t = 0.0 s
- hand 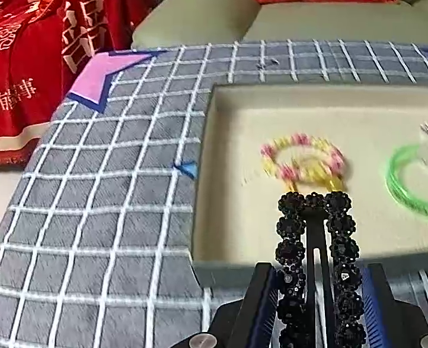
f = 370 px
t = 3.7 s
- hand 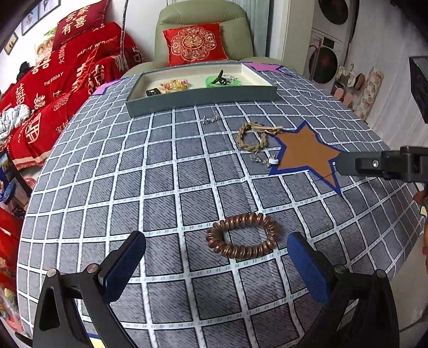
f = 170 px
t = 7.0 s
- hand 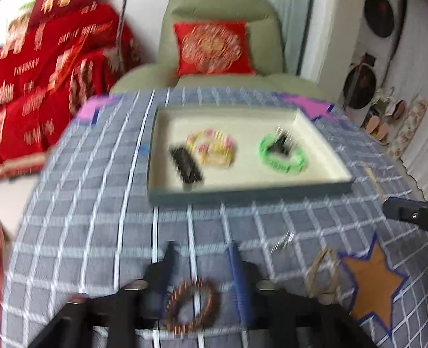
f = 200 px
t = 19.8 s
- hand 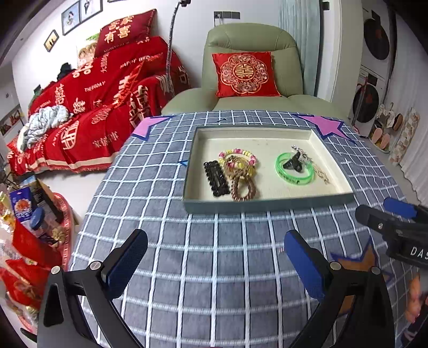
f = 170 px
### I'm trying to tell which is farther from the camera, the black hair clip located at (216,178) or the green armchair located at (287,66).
green armchair

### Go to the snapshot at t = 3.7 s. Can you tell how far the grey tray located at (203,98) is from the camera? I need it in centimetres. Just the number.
28.4

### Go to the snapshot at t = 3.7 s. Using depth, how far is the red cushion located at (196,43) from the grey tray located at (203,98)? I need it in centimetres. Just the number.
97.8

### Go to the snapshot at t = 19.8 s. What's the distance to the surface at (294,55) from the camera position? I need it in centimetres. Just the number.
89.3

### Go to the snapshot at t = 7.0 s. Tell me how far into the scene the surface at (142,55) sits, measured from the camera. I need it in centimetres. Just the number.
139.7

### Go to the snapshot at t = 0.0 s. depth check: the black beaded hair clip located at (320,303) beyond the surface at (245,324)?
Yes.

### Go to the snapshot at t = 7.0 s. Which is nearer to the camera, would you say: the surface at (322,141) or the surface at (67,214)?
surface at (67,214)

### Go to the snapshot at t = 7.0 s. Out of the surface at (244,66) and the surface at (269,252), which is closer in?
surface at (269,252)

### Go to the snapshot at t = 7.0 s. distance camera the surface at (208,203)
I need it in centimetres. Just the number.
22.9

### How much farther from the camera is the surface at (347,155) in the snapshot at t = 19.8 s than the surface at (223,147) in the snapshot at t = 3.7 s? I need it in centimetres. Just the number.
11.6

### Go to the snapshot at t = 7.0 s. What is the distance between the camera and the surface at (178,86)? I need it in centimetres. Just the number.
82.7

